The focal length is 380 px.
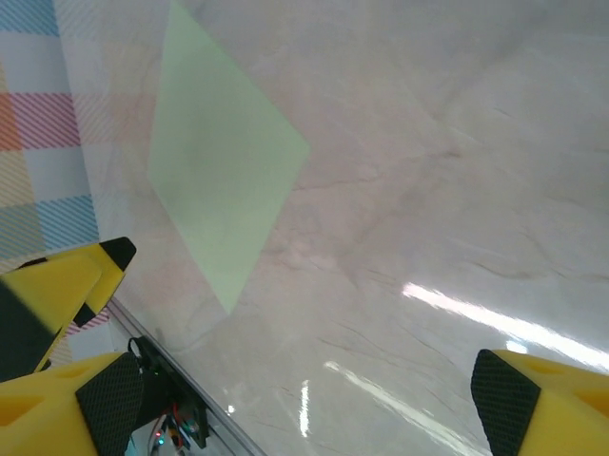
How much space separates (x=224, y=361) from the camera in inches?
14.49

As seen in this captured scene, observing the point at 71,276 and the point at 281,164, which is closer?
the point at 71,276

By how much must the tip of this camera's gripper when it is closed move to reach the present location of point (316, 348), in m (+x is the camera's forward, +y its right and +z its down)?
(0.157, 0.009, 0.044)

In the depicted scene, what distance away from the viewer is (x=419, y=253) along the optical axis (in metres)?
0.17

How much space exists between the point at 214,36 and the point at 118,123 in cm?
24.8

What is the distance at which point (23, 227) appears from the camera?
61.8 cm

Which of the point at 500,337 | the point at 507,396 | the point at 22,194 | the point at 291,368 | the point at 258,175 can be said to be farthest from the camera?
the point at 22,194

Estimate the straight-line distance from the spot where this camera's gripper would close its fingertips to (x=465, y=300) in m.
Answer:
0.10

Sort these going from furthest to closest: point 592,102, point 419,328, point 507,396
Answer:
point 419,328
point 592,102
point 507,396

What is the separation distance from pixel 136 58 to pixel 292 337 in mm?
307

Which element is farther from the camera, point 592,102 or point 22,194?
point 22,194

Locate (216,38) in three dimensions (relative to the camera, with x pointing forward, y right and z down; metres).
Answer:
(0.256, -0.057, -0.132)

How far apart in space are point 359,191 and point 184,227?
229 millimetres

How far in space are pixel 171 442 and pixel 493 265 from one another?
523 millimetres

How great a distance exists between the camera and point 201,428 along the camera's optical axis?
0.44 m

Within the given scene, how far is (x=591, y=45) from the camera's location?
11.2 cm

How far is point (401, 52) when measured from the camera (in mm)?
157

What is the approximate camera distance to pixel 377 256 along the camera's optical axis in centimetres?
19.2

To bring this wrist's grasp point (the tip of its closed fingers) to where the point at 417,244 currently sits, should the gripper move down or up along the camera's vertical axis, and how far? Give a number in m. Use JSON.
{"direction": "up", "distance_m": 0.028}

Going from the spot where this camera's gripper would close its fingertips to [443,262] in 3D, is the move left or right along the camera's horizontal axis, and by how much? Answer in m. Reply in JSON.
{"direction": "right", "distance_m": 0.062}

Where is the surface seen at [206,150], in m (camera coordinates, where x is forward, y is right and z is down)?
(0.301, -0.076, -0.064)

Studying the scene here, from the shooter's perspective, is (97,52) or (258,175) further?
(97,52)

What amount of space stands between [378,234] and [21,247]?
669 millimetres

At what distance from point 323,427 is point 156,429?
380 millimetres

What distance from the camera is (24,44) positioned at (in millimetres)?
574

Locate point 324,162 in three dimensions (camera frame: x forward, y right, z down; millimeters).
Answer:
(205, 14, -36)

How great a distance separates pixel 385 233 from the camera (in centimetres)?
18.5
